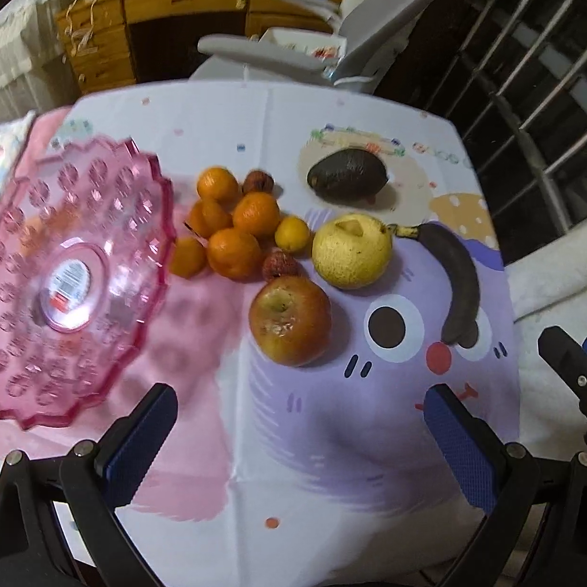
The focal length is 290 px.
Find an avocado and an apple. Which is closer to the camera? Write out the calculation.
Avocado: pixel (350, 175), depth ≈ 26.8 cm
Apple: pixel (289, 314), depth ≈ 20.8 cm
Compare the depths: 20.8 < 26.8
Closer: apple
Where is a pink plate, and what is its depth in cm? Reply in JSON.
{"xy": [65, 284], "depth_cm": 23.4}
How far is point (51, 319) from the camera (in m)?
0.22
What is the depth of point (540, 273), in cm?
25.6
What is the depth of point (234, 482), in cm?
21.7
